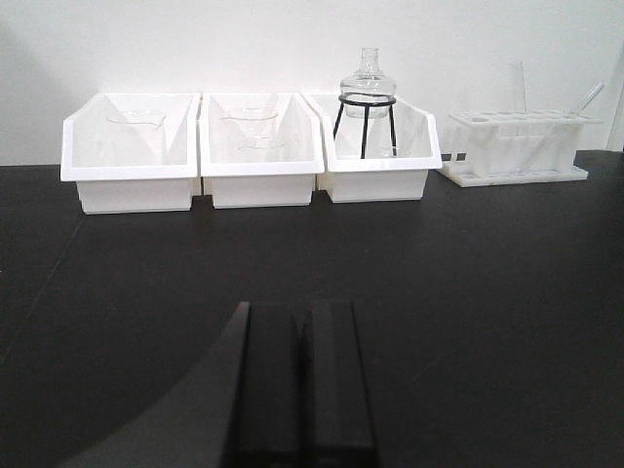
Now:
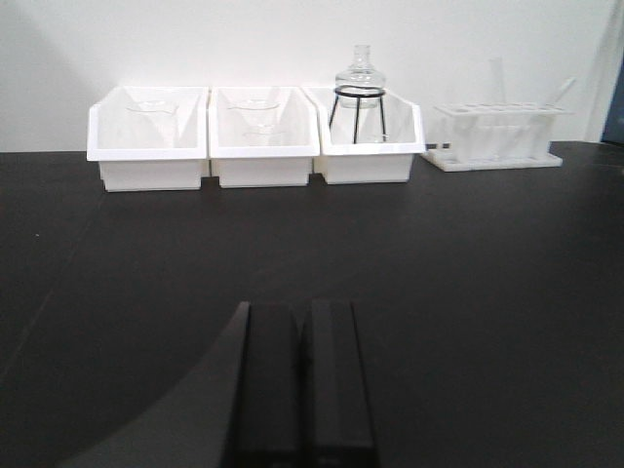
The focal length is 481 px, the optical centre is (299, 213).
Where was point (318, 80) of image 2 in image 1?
[320, 85]
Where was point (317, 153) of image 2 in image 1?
[321, 170]
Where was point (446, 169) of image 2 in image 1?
[462, 184]
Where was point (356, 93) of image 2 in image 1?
[363, 101]
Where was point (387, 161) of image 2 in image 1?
[399, 177]
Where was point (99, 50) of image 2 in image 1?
[79, 54]
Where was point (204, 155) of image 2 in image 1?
[194, 173]
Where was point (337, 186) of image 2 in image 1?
[344, 205]
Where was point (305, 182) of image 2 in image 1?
[308, 201]
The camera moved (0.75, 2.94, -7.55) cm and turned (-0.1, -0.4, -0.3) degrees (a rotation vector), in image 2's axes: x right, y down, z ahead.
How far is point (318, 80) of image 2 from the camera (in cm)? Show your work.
In image 1: (320, 85)
Lens distortion: small
Corrected for the turn = (320, 85) rotated by (0.1, 0.4, 0.3) degrees = (324, 84)
Parallax in x = 324 - 318 = 6 px, too small to triangulate
Estimated depth: about 87.4 cm
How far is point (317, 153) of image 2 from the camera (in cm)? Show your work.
In image 1: (321, 170)
Lens distortion: small
Corrected for the turn = (321, 170) rotated by (0.1, 0.4, 0.3) degrees = (325, 169)
Parallax in y = 169 - 153 = 16 px
Pixels from centre = 169 - 213 = -44 px
Depth = (focal length * move down - pixels from centre * move ahead) / parallax = (481 * 2.94 - (-44) * (-7.55)) / 16 = (1414.14 - 332.2) / 16 = 1081.94 / 16 = 67.6 cm
